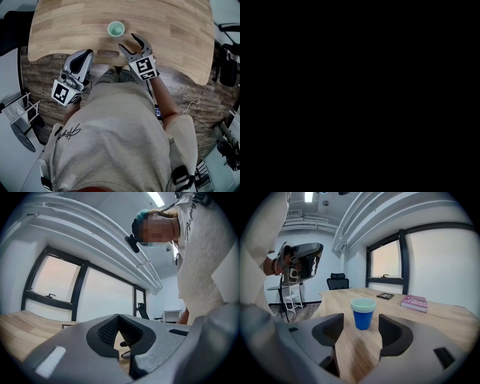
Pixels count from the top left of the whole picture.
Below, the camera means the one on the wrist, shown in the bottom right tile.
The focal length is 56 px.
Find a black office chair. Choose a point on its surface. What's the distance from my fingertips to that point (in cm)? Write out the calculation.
Where the fingertips would meet: at (356, 312), depth ≈ 10.7 cm
Black office chair: at (338, 281), depth ≈ 125.4 cm
Ahead = object depth - fingertip depth = 125.4 - 10.7 = 114.7 cm
Right of the fingertips ≈ -51.1 cm
Down from the fingertips ≈ -14.7 cm
Total distance = √(ahead² + right² + down²) = √(114.7² + (-51.1)² + (-14.7)²) = 126.4 cm
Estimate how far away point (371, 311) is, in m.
0.14
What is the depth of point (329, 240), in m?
1.77
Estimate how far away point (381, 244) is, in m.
1.01
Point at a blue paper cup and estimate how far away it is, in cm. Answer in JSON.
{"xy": [363, 314], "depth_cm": 13.1}
